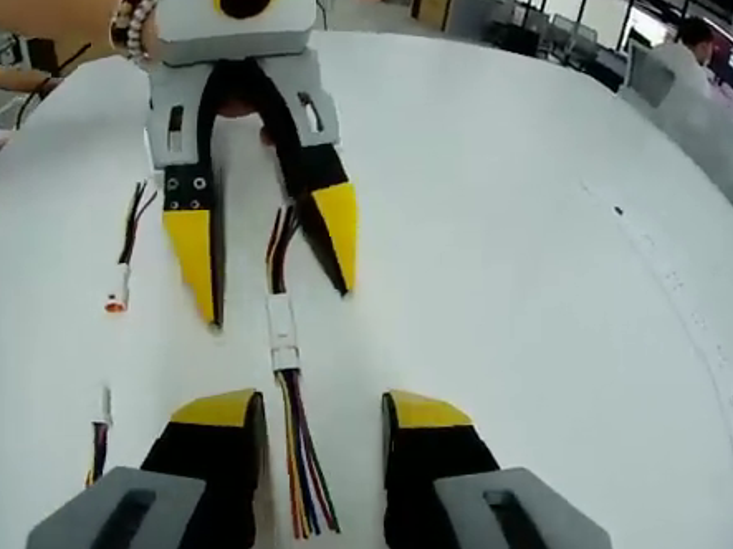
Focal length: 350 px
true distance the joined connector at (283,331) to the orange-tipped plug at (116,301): 8.2 cm
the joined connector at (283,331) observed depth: 14.0 cm
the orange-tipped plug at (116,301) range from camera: 13.2 cm
